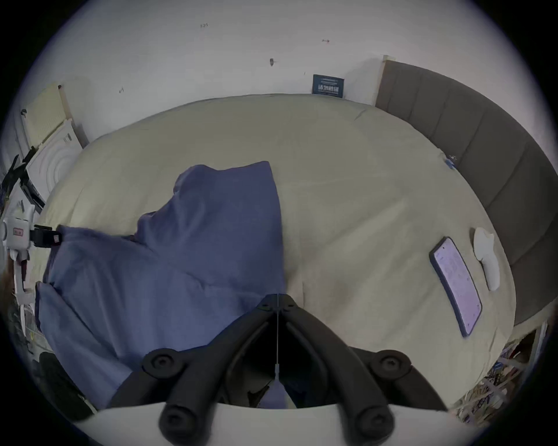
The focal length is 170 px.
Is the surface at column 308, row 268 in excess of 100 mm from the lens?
Yes
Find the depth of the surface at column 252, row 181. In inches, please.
8.8 in
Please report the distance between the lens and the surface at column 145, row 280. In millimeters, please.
144 mm
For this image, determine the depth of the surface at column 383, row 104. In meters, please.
0.578 m
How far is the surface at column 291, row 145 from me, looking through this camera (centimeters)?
29.7 cm
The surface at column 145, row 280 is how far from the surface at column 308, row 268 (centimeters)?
18.9 cm
